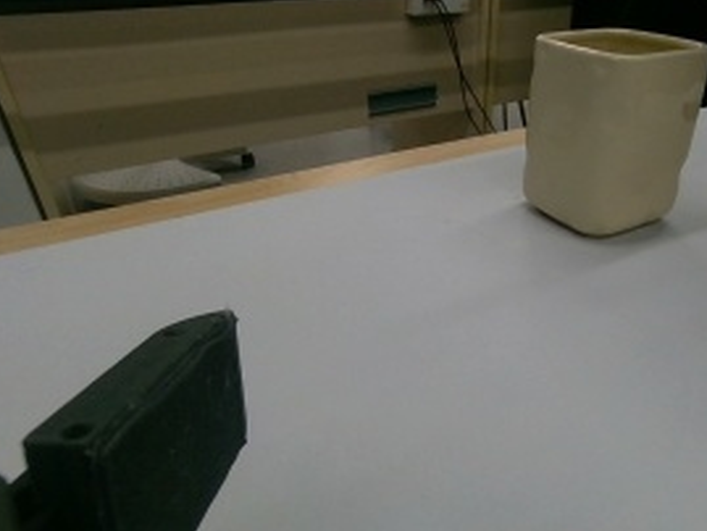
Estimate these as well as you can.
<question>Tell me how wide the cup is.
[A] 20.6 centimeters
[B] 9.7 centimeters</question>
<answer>[B] 9.7 centimeters</answer>
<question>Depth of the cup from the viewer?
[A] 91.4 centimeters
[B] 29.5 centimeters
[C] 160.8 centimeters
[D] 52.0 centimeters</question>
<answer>[B] 29.5 centimeters</answer>
